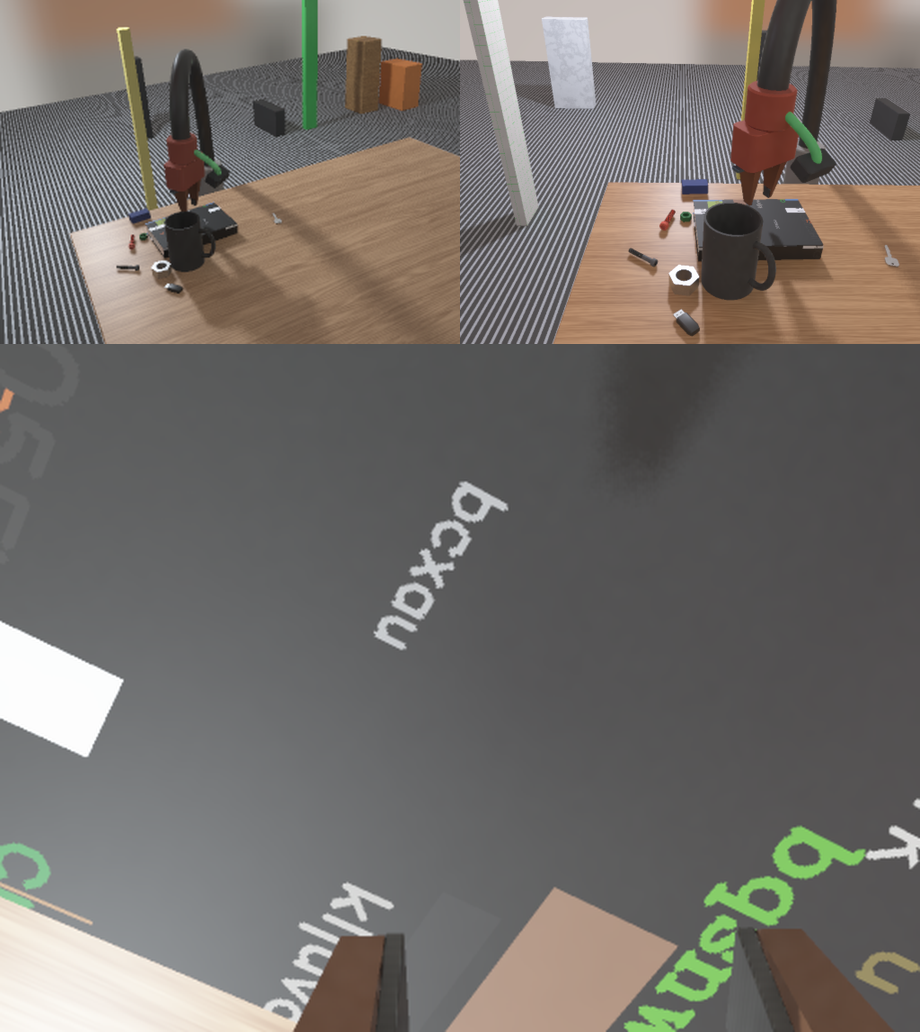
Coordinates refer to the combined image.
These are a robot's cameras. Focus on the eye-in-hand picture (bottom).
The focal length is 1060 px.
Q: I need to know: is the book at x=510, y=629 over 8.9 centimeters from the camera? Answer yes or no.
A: yes
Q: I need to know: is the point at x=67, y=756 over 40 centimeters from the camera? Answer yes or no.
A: no
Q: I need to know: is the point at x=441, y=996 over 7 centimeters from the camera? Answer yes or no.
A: yes
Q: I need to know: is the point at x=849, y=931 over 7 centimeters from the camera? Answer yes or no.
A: yes
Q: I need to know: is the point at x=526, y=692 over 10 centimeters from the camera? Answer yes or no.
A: yes
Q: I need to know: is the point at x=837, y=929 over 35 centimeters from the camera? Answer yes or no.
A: no
